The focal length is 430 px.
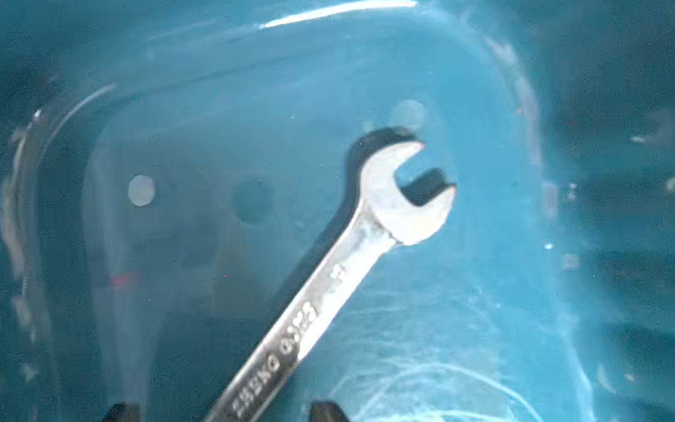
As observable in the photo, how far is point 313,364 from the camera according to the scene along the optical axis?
11.1 centimetres

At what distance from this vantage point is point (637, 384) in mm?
118

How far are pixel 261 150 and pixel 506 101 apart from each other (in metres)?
0.060

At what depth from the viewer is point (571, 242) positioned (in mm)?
120

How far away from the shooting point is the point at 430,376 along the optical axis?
0.384ft

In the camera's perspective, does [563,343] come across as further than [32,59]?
Yes

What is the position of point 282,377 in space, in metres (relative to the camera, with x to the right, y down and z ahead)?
(-0.015, 0.038, 0.110)

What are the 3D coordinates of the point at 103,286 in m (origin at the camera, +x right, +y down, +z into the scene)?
(-0.060, 0.019, 0.101)

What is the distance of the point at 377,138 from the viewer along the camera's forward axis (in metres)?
0.112

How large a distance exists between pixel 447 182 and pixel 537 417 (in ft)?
0.185

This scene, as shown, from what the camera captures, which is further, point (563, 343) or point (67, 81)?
point (563, 343)

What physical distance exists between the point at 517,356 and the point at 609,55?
0.216ft

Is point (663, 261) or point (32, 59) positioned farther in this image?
point (663, 261)

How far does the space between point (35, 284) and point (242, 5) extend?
0.085 m

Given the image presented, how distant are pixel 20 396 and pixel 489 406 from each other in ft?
0.378

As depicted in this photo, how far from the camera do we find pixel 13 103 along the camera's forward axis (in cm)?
8.9

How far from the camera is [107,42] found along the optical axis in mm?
94

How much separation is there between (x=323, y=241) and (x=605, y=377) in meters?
0.071

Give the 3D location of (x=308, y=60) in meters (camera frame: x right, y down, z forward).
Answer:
(-0.008, -0.036, 0.108)

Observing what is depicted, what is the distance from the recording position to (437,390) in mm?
117

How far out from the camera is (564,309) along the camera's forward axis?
12.2 centimetres
